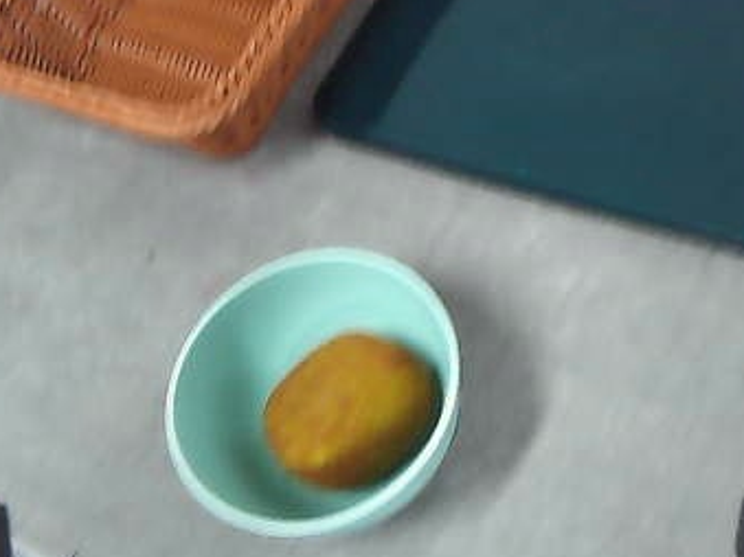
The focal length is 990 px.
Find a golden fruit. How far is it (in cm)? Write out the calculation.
Location: (352, 406)
Edge pixels: (290, 474), (412, 351)
Size in the image = √((412 − 290)² + (474 − 351)²) = 173 px
Actual size ≈ 7.1 cm
Distance from the camera = focal length × actual size / size in the image = 990 × 7.1 / 173 = 40.6 cm
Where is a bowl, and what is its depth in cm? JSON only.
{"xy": [229, 360], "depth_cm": 43.9}
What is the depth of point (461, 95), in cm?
50.0
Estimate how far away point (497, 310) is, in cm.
44.1
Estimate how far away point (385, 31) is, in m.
0.538
